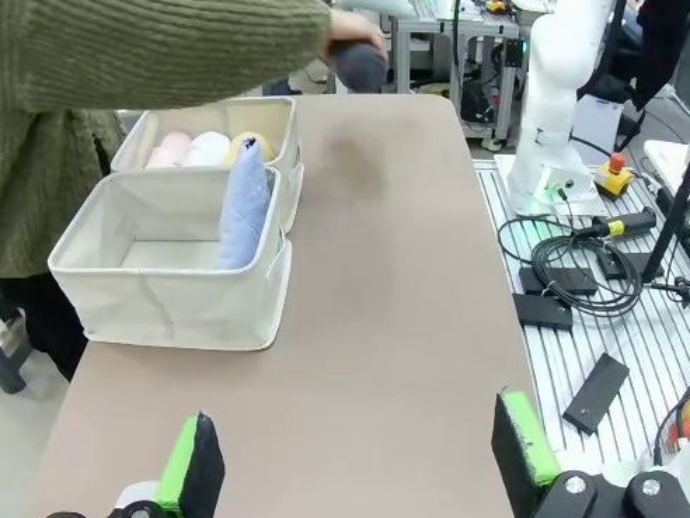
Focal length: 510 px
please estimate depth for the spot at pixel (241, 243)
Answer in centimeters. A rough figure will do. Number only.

64

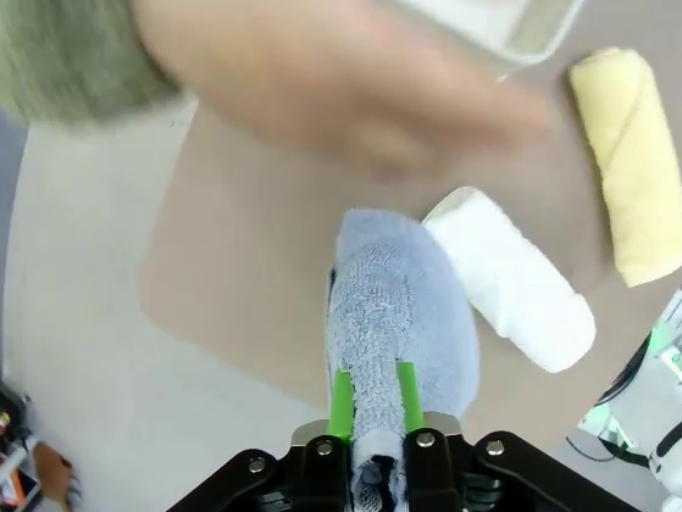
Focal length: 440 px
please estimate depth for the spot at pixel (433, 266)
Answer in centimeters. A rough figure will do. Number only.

21

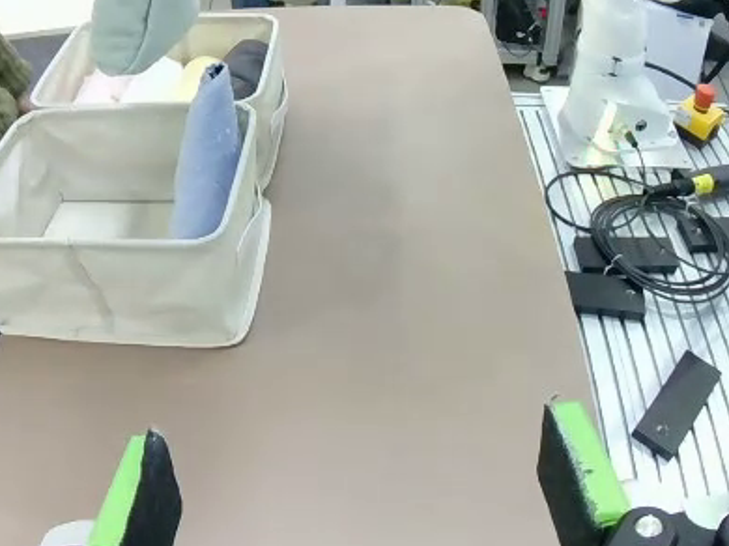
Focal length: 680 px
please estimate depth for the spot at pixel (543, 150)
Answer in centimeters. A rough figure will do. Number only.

111

